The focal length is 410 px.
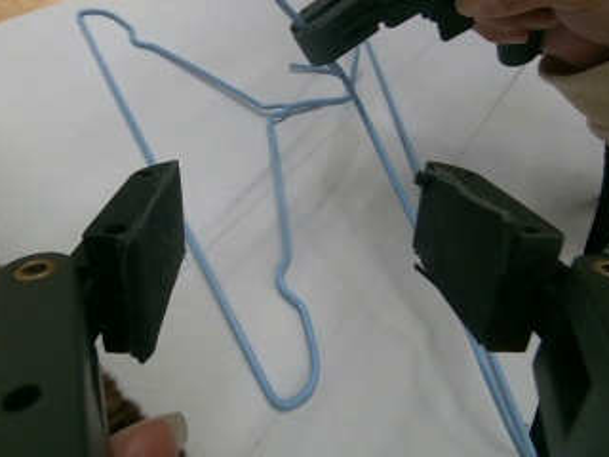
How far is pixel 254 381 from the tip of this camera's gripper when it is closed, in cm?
13.4

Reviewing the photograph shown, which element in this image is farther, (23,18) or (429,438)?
(23,18)

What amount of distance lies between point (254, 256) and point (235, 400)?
8.6 centimetres

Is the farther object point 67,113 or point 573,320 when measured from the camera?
point 67,113

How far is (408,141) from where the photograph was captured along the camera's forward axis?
344 mm

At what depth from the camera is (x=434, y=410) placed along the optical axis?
0.220 metres

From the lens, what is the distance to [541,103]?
416 millimetres

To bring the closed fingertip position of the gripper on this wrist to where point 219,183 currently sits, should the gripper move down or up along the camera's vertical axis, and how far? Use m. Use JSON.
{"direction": "up", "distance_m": 0.026}

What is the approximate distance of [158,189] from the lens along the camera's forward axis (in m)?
0.089

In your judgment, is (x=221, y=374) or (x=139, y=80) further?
(x=139, y=80)

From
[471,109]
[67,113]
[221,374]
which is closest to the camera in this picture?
[221,374]

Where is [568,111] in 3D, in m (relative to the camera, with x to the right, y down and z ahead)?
(0.252, -0.112, 0.413)

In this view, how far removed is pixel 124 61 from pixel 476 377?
0.354 meters

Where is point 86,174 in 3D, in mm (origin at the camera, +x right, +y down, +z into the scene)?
(-146, -36, 266)

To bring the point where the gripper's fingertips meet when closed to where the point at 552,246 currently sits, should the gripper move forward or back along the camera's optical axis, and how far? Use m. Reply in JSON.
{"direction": "back", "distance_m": 0.026}

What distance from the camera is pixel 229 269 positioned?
0.246 m

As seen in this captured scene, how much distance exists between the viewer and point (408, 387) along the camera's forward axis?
0.225 m

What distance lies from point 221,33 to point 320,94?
0.123m

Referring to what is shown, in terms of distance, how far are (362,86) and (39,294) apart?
1.192 feet

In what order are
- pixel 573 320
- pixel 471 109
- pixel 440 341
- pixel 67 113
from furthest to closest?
pixel 471 109 → pixel 67 113 → pixel 440 341 → pixel 573 320

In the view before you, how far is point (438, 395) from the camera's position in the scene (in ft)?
0.739

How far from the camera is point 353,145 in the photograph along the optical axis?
332mm

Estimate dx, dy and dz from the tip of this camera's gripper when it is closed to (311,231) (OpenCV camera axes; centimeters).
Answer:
(0.7, 0.6, 16.7)

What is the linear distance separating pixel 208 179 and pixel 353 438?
18.2 cm

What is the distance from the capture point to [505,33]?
0.238 metres

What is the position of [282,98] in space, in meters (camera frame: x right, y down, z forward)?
(-0.019, -0.111, 0.353)
